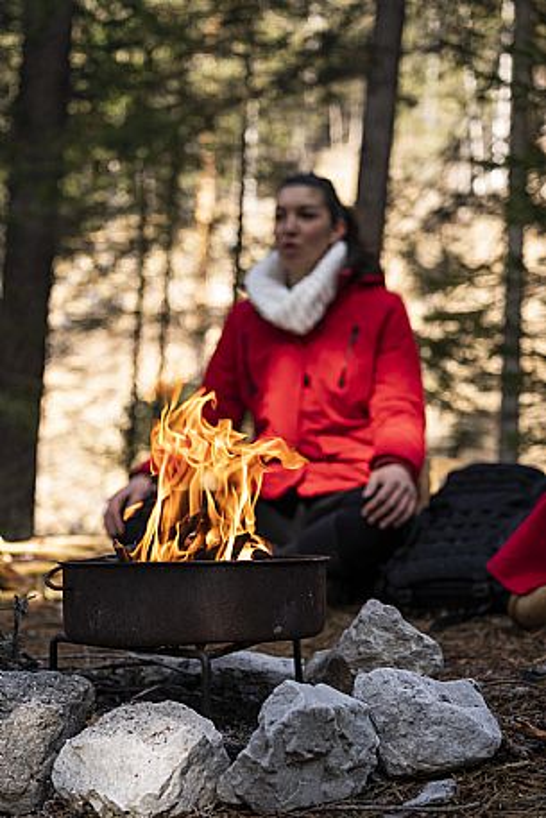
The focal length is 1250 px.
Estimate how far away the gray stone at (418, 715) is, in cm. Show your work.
Opposite edges: (355, 678), (500, 745)
Physical size: about 37.1 cm
Apparent size = sqrt((500 - 355)^2 + (745 - 678)^2) = 160 px
Depth = focal length * physical size / apparent size = 1250 * 37.1 / 160 = 289.8 cm
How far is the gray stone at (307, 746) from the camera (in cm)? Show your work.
Opposite edges: (227, 769), (374, 769)
Physical size: about 32.5 cm
Apparent size = 374 - 227 = 147 px
Depth = focal length * physical size / apparent size = 1250 * 32.5 / 147 = 276.4 cm
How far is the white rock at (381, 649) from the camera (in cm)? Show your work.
Opposite edges: (305, 666), (443, 665)
Physical size: about 39.9 cm
Apparent size = sqrt((443 - 305)^2 + (666 - 665)^2) = 138 px
Depth = focal length * physical size / apparent size = 1250 * 39.9 / 138 = 361.4 cm
